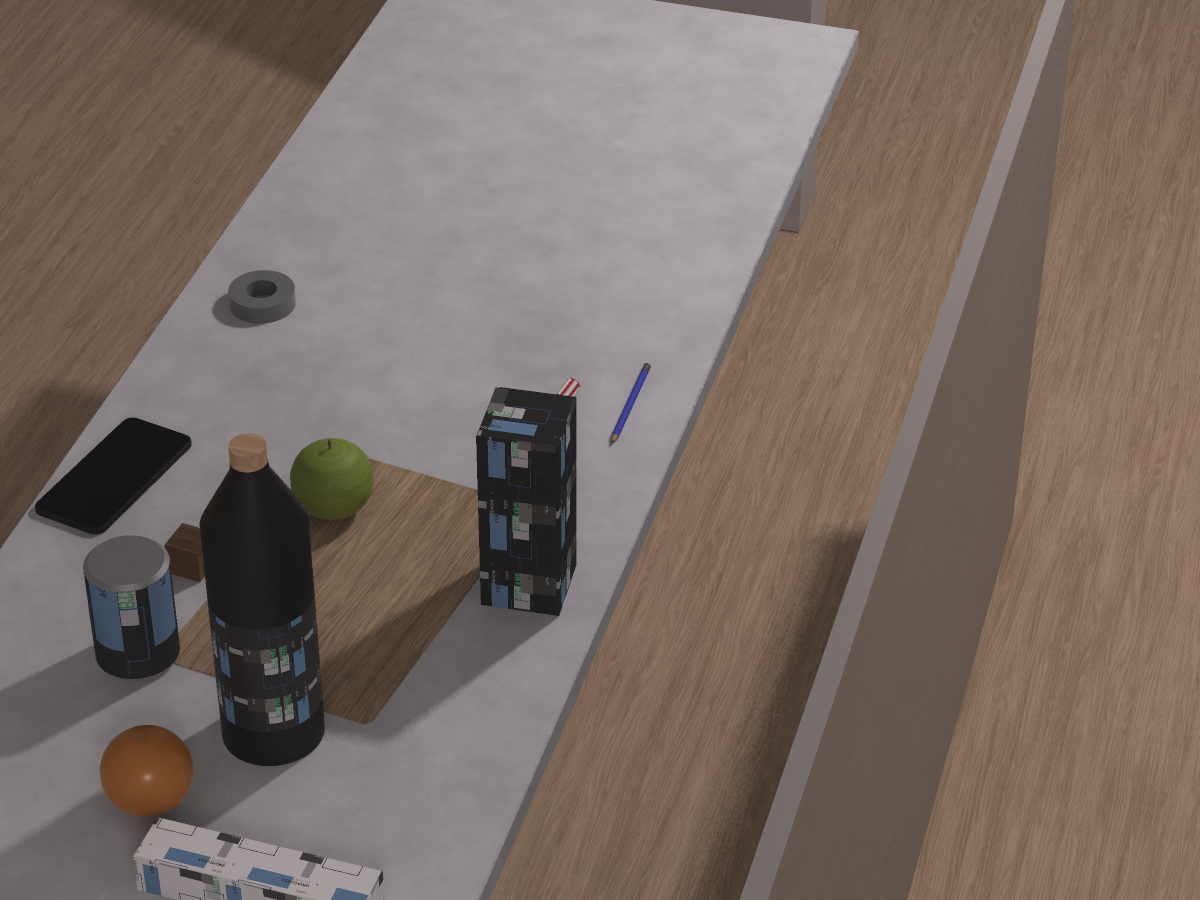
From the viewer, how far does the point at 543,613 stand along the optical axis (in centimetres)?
258.2

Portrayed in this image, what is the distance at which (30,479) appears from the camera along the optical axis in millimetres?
3855

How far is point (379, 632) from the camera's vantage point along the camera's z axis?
2.561 m

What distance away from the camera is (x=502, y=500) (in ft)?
8.235

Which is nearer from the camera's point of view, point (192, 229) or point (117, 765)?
point (117, 765)

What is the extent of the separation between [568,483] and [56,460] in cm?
152.7

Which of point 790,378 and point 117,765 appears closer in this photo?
point 117,765

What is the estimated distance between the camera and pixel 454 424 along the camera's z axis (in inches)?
110.28

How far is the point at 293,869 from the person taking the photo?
7.482ft

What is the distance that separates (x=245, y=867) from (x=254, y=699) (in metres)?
0.159

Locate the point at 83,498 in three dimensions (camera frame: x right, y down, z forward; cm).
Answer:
(-48.5, 4.6, 269.6)

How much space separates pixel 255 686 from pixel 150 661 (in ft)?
0.543

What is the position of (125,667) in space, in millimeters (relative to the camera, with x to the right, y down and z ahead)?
(-413, 189, 2496)

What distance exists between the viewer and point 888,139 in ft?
14.881

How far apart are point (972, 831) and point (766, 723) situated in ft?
0.965

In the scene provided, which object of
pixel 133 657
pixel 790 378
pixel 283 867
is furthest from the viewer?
pixel 790 378

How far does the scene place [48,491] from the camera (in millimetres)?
2704
